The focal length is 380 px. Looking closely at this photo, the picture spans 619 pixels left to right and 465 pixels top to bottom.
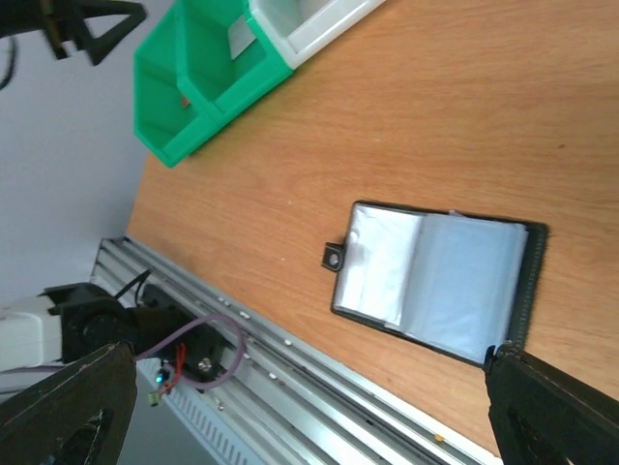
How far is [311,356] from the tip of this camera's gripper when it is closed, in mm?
276

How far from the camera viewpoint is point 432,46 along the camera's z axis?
0.324m

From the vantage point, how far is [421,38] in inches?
13.08

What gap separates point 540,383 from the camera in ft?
0.235

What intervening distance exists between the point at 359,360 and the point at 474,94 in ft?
0.769

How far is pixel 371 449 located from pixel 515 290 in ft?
0.555

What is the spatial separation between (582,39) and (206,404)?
0.480m

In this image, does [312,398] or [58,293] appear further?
[58,293]

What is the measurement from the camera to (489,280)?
255 mm

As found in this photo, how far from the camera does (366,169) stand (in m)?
0.349

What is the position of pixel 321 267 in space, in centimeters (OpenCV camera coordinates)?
(1.4, 3.6, 36.4)

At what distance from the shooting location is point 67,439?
70 millimetres

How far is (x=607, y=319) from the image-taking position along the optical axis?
0.220 m

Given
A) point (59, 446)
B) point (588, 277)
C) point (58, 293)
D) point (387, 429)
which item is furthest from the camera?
point (58, 293)

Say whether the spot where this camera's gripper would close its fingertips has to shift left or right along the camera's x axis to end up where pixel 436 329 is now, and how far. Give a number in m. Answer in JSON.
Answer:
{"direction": "right", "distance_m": 0.093}

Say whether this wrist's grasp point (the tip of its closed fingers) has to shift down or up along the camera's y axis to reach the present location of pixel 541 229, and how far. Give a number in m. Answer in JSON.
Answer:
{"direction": "up", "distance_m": 0.034}

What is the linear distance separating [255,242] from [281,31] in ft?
0.729

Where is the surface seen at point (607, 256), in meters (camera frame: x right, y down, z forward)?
(0.180, 0.016, 0.225)

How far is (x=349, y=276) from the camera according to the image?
1.071ft

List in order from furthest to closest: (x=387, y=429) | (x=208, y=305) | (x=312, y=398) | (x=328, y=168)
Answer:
(x=208, y=305)
(x=328, y=168)
(x=312, y=398)
(x=387, y=429)

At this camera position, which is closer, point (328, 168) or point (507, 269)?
point (507, 269)

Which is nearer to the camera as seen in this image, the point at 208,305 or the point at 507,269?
the point at 507,269

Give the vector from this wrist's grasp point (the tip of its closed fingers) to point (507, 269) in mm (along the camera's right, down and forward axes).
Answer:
(132, -7, 154)

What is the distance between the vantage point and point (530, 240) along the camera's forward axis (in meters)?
0.248

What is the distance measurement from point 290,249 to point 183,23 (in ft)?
1.023

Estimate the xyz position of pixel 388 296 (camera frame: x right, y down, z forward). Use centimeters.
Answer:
(6.6, 5.4, 30.6)

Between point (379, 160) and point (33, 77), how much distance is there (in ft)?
1.829
